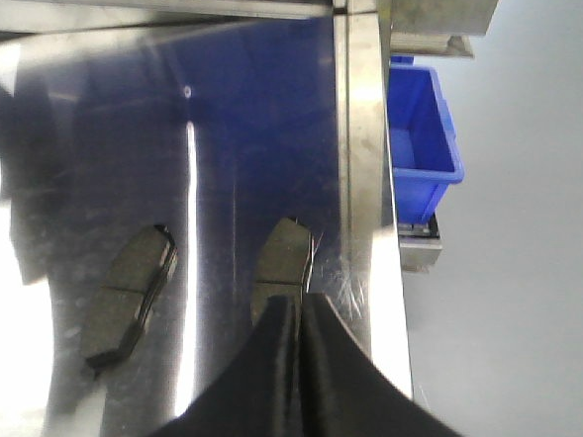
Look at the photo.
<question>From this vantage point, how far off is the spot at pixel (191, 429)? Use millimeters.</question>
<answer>Approximately 66 millimeters.</answer>
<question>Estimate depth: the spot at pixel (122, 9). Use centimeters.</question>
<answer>Around 54.4 centimeters.</answer>
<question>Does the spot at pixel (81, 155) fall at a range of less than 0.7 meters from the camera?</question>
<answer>Yes</answer>
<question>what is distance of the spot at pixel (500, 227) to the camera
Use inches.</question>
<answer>Around 52.6 inches.</answer>
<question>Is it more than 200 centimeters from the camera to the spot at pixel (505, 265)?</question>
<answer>No</answer>
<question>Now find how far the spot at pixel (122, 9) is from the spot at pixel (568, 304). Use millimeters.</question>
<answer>I get 1151 millimeters.</answer>
